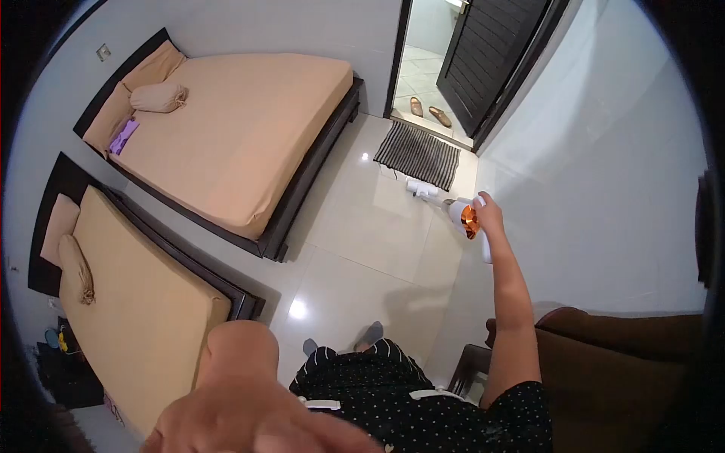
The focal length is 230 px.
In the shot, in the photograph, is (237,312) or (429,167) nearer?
(237,312)

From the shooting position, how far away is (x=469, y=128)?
62.07 inches

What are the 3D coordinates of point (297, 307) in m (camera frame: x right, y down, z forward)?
(-0.337, 0.436, 1.203)

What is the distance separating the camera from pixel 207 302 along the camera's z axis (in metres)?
0.725

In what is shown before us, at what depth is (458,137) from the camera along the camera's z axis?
1591mm

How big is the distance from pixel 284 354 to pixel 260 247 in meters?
0.636

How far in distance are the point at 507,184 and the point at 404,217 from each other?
84.9 centimetres

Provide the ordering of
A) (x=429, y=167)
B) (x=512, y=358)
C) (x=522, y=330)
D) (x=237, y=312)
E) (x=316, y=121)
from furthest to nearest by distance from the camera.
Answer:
(x=429, y=167)
(x=316, y=121)
(x=237, y=312)
(x=522, y=330)
(x=512, y=358)

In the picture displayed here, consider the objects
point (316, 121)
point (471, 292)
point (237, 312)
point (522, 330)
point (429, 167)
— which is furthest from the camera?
point (429, 167)

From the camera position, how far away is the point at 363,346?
1.117m

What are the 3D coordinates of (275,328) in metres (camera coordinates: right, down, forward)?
(-0.465, 0.566, 1.161)

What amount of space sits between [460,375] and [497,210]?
64.4cm

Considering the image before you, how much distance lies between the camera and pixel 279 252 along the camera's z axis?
3.905 feet

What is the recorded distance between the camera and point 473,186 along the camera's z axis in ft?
4.865

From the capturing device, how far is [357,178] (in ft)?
4.668

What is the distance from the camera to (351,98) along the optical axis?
1304mm

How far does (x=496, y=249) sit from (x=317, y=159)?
3.516ft

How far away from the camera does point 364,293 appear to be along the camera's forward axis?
48.80 inches

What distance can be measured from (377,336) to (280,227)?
763 millimetres

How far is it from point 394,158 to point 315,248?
0.781 m

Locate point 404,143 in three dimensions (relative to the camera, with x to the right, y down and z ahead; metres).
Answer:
(0.323, -0.586, 1.516)

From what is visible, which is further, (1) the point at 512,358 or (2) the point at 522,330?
(2) the point at 522,330
